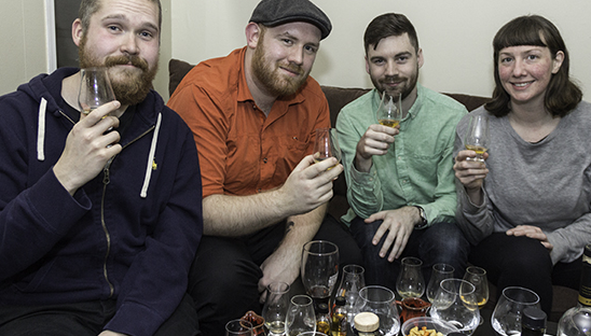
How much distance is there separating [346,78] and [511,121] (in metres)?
1.16

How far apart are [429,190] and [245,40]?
1.59 meters

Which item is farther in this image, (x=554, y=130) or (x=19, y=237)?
(x=554, y=130)

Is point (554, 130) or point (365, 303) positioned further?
point (554, 130)

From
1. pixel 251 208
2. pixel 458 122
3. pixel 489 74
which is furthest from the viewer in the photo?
pixel 489 74

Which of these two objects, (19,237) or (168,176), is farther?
(168,176)

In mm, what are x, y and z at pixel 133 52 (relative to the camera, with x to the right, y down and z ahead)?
(-517, -370, 1546)

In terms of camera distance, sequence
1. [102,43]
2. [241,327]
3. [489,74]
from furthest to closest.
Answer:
[489,74] → [102,43] → [241,327]

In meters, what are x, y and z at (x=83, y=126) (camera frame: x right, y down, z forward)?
(-0.54, -0.11, 1.25)

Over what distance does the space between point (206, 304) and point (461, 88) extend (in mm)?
1962

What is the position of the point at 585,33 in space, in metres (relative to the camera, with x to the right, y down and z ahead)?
(1.56, -0.72, 2.56)

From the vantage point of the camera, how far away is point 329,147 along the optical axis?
153 cm

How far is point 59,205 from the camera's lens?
4.12 feet

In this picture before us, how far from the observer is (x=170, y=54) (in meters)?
3.29

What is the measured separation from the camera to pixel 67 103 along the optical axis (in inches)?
57.9

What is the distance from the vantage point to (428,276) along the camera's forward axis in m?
2.06

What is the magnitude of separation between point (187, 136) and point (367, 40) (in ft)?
3.51

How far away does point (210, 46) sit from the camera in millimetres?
3230

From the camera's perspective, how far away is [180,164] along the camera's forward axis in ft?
5.48

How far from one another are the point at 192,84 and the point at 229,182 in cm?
43

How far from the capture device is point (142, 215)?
1.58m

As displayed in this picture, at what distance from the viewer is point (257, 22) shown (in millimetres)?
2065

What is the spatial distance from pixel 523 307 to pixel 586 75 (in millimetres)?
1888
